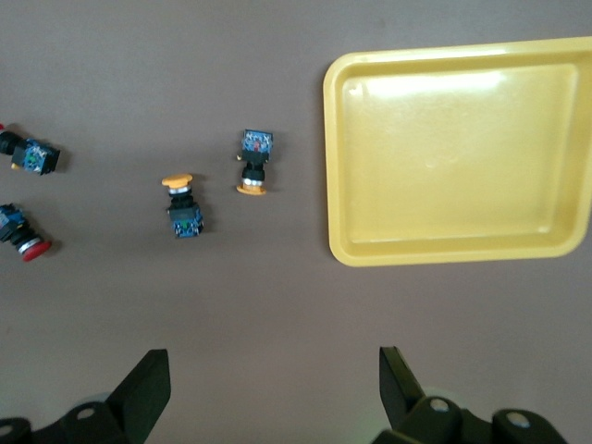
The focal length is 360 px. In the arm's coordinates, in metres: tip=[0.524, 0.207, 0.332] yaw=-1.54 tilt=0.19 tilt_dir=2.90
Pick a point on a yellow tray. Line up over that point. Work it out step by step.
Yellow tray: pixel (453, 147)
Where the gripper would land: (300, 195)
Error right in the image ≈ 0.198 m
Error up in the image ≈ 0.062 m
Image right, in the arm's axes = (cos(yaw), sin(yaw)) = (cos(-1.54), sin(-1.54)) = (0.031, -1.000)
Image up, in the arm's axes = (-sin(yaw), cos(yaw)) = (1.000, 0.031)
Move = error right × image right + error up × image up = 0.198 × (0.031, -1.000) + 0.062 × (1.000, 0.031) = (0.068, -0.196) m
Target = tip + move = (0.524, 0.207) + (0.068, -0.196) = (0.592, 0.011) m
Distance to move = √(0.068² + (-0.196)²) = 0.207 m
Lined up before moving (within 0.02 m)? 0.207 ≥ 0.02, so no
